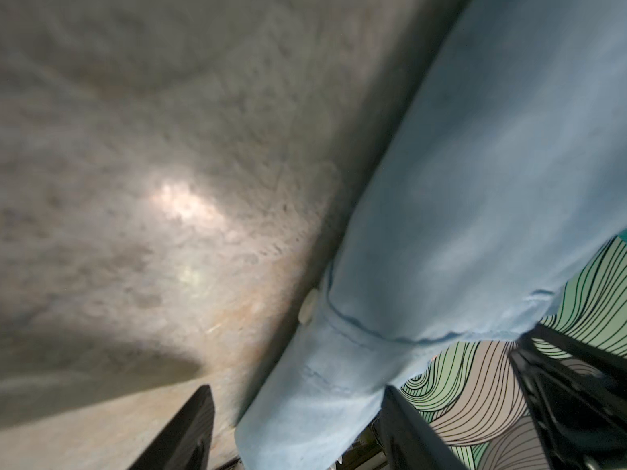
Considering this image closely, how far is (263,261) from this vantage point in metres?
0.070

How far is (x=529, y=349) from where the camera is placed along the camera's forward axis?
19.1 cm

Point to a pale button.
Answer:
[309, 308]

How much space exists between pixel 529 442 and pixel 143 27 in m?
0.935

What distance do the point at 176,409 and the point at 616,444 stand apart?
0.243 metres

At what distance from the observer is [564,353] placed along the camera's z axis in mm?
202

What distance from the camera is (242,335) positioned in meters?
0.092

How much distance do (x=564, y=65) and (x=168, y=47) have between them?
0.060 m

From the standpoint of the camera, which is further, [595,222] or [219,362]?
[219,362]

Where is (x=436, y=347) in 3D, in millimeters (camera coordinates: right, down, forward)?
(39, 34, 88)

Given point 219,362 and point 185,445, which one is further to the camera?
point 219,362

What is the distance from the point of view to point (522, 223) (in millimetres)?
67

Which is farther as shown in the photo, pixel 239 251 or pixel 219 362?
pixel 219 362

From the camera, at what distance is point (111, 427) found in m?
0.083

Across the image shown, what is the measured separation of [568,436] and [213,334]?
0.229m

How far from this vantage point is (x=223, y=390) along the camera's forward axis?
0.118 meters

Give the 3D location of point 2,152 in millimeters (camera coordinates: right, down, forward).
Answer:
(-36, -9, 29)

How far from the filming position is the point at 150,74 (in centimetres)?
3.3
